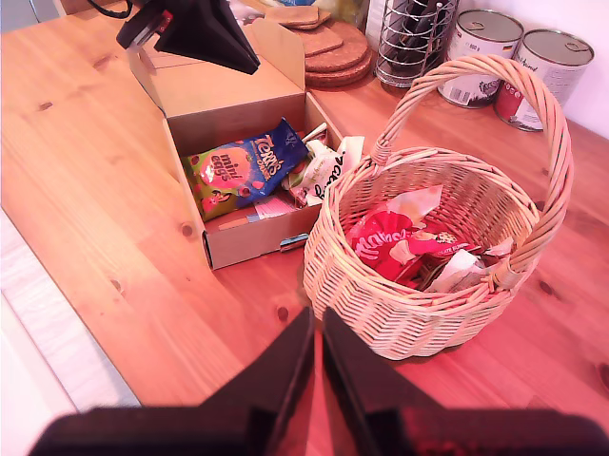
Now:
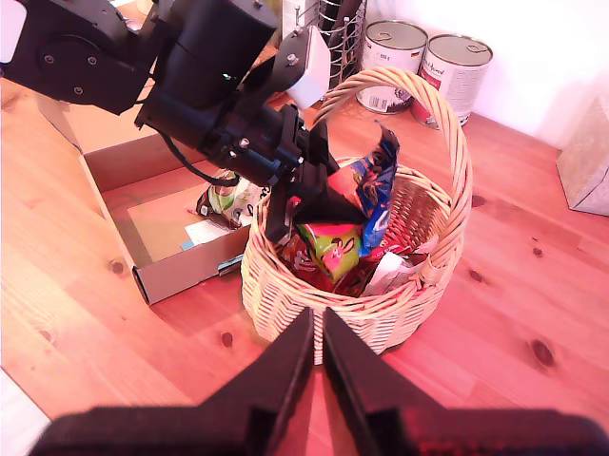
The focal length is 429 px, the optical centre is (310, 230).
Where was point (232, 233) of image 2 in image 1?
[298, 211]
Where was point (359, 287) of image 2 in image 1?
[420, 282]
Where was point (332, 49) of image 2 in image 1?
[418, 36]
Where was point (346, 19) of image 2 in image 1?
[439, 5]
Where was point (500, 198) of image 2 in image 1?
[581, 209]
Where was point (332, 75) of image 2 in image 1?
[414, 62]
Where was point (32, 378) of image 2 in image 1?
[100, 323]
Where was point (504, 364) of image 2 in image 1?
[566, 383]
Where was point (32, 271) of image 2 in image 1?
[109, 223]
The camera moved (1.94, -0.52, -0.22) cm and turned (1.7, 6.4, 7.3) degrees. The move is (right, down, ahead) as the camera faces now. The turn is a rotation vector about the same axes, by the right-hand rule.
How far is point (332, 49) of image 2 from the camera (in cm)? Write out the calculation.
Same point in image 1: (418, 36)
Lens distortion: small
Without the rotation = (418, 36) rotated by (-1.7, -6.4, -7.3) degrees = (344, 46)
Shift in x = 344 - 332 = 12 px
Pixels from centre = 344 - 310 = 34 px
Depth = (focal length * move right - pixels from centre * move ahead) / shift = (429 * 1.94 - 34 * (-0.22)) / 12 = (832.26 - (-7.48)) / 12 = 839.74 / 12 = 70.0 cm
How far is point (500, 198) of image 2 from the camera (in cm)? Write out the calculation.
Same point in image 1: (581, 209)
Lens distortion: small
Without the rotation = (581, 209) rotated by (-1.7, -6.4, -7.3) degrees = (514, 193)
Shift in x = 514 - 500 = 14 px
Pixels from centre = 514 - 310 = 204 px
Depth = (focal length * move right - pixels from centre * move ahead) / shift = (429 * 1.94 - 204 * (-0.22)) / 14 = (832.26 - (-44.88)) / 14 = 877.14 / 14 = 62.7 cm
